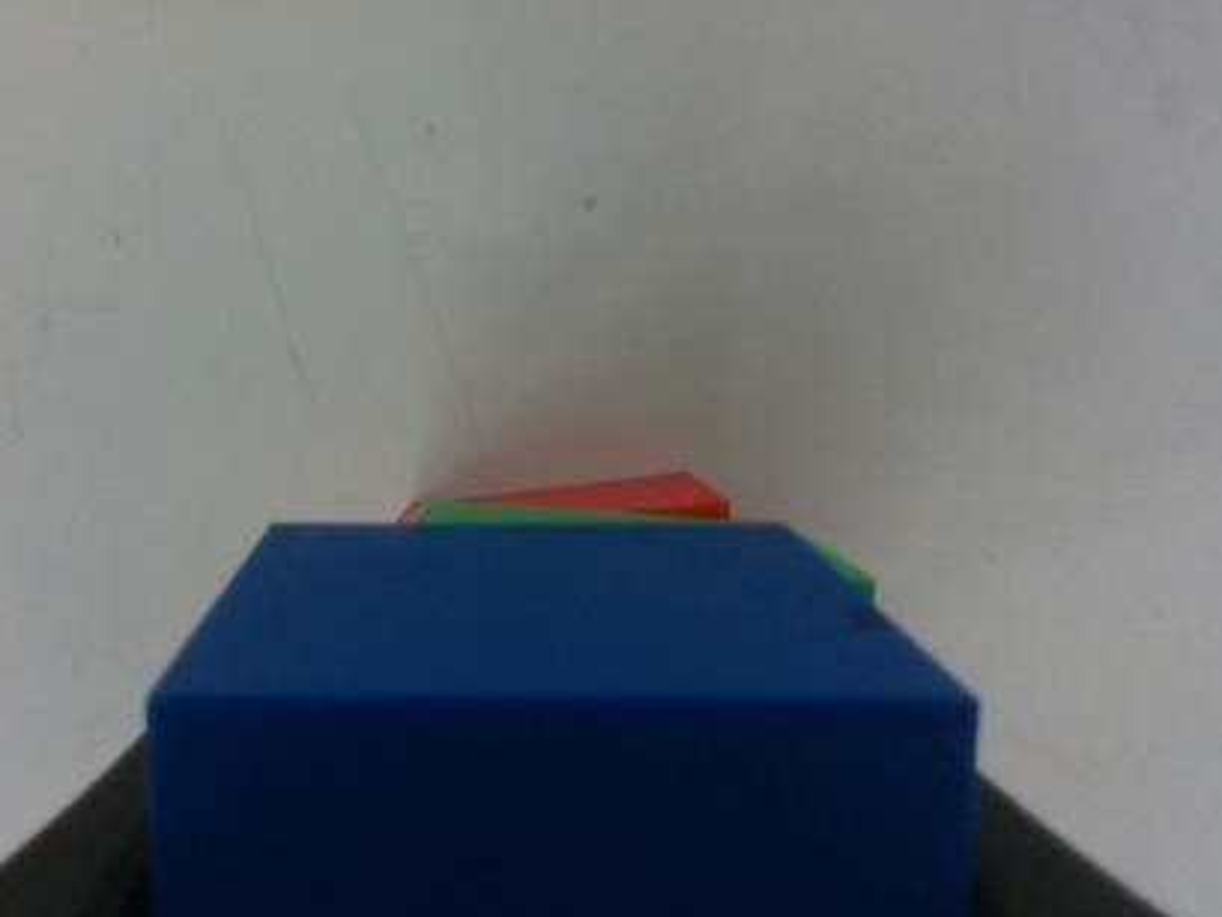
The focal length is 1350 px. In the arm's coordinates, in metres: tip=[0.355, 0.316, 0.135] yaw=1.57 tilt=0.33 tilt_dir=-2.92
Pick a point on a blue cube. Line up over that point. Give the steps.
Blue cube: at (563, 757)
Spot straight below the gripper: (530, 820)
Error right in the image ≈ 0.003 m
Error up in the image ≈ 0.011 m
Image right, in the arm's axes = (cos(yaw), sin(yaw)) = (cos(1.57), sin(1.57)) = (0.001, 1.000)
Image up, in the arm's axes = (-sin(yaw), cos(yaw)) = (-1.000, 0.001)
Move = error right × image right + error up × image up = 0.003 × (0.001, 1.000) + 0.011 × (-1.000, 0.001) = (-0.011, 0.003) m
New position = tip + move = (0.355, 0.316) + (-0.011, 0.003) = (0.344, 0.319) m
Length of the move = √((-0.011)² + 0.003²) = 0.011 m
Lined up to begin with (within 0.02 m)? 0.011 < 0.02, so yes
